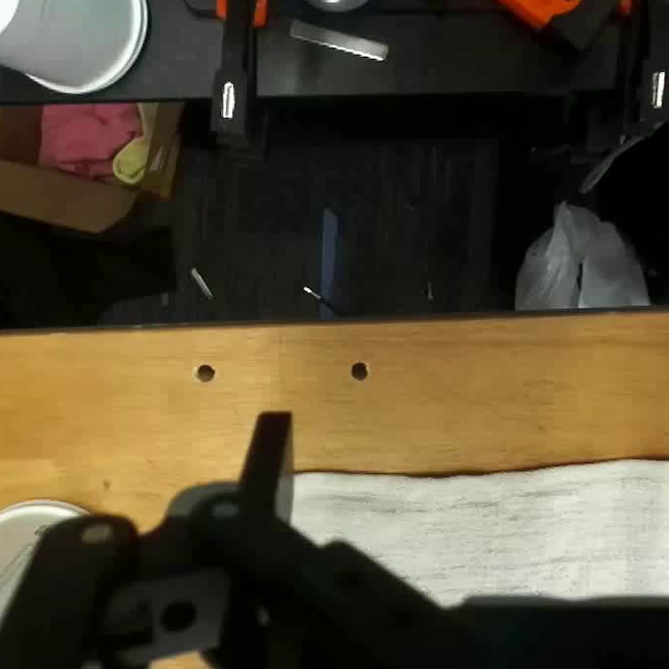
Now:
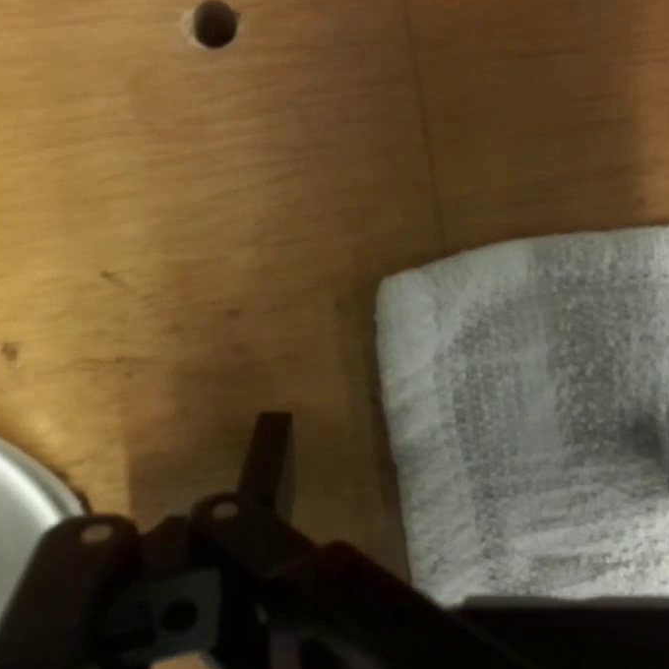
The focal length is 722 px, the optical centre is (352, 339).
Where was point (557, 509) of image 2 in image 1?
hidden
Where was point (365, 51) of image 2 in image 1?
[263, 390]
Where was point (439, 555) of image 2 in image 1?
hidden
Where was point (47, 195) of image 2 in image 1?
[130, 427]
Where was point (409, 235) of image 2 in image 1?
hidden
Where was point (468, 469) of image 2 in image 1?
hidden
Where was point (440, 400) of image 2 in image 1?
hidden
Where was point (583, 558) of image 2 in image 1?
hidden
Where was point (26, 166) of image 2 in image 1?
[123, 416]
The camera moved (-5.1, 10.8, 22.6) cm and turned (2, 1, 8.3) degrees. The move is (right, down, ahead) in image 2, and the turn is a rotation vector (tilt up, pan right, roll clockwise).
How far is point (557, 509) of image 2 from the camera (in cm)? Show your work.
Same point in image 1: hidden, so can't triangulate
Depth ≈ 16.2 cm
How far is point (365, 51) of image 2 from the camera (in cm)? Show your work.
Same point in image 1: (263, 390)
Lens distortion: small
Without the rotation = (263, 390) rotated by (-2, -1, -8.3) degrees = (260, 429)
Disparity in y = 429 - 51 = 378 px
Pixels from centre = 429 - 339 = 90 px
Depth = (focal length * move down - pixels from centre * move ahead) / disparity = (722 * 10.8 - 90 * 22.6) / 378 = (7797.6 - 2034) / 378 = 5763.6 / 378 = 15.2 cm
